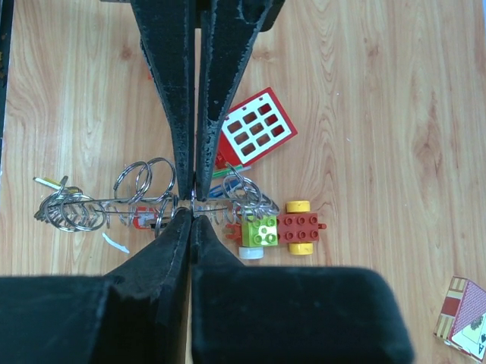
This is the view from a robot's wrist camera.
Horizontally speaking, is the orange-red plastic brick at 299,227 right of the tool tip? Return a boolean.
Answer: true
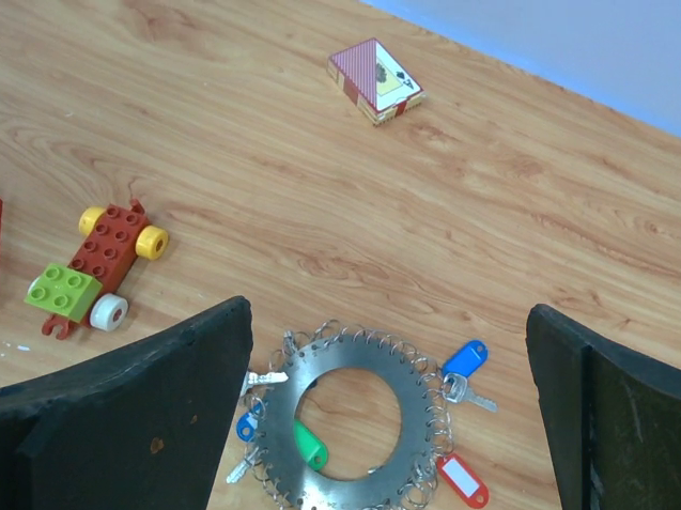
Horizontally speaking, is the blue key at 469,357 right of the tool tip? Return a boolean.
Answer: true
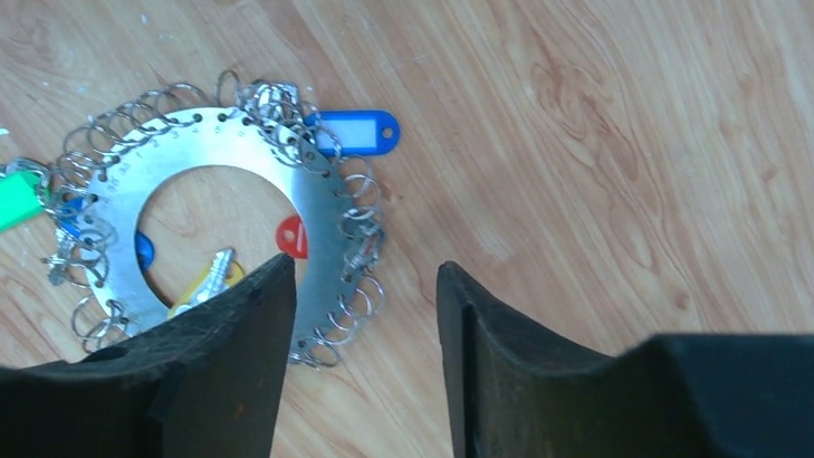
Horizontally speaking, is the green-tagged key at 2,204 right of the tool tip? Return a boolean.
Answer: false
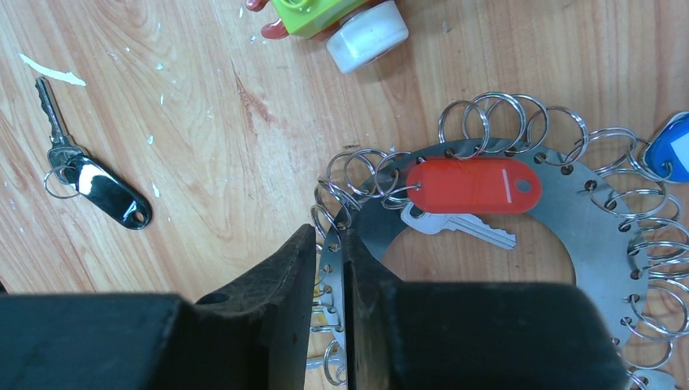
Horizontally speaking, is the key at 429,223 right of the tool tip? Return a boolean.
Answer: true
